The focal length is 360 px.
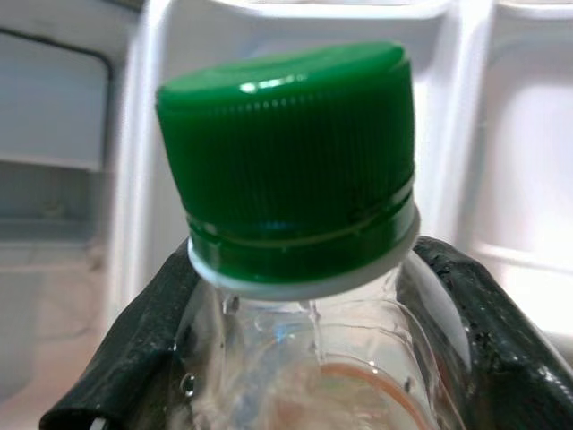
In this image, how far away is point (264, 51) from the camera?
0.21 meters

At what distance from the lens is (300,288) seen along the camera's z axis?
0.06 metres

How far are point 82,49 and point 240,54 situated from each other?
0.20 m

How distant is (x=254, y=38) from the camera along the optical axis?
0.20m

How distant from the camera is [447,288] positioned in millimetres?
69

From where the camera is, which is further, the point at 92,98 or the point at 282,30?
the point at 92,98

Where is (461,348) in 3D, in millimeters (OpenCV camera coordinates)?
(30, 24, 63)

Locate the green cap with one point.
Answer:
[291, 179]

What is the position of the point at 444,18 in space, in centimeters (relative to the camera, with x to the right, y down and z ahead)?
(6.6, -8.1, 15.1)

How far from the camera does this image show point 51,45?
0.32m

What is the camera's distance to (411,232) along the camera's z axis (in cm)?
6.8

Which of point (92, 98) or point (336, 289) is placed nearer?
point (336, 289)

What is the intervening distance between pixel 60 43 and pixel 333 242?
1.182 ft

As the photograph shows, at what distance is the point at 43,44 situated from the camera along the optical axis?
0.32 m

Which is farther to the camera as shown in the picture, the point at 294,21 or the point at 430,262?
the point at 294,21

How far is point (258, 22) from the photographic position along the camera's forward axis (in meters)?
0.20

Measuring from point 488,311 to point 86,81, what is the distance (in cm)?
37.6
